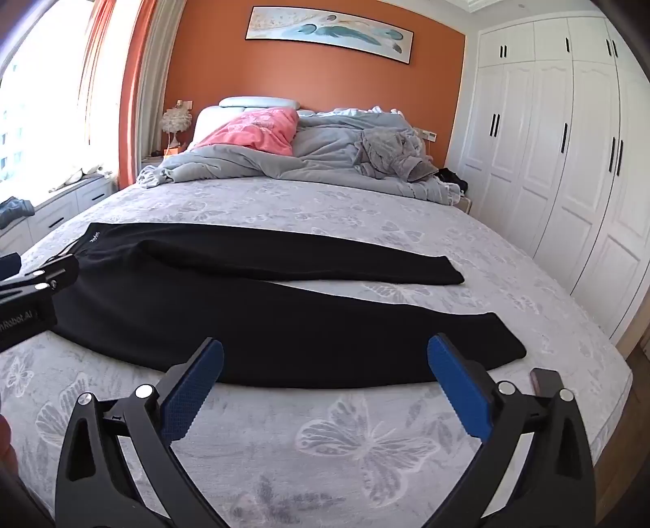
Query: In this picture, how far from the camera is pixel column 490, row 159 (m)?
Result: 1.66
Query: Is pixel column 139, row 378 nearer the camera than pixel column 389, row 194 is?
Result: yes
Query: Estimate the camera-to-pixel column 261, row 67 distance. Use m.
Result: 1.57
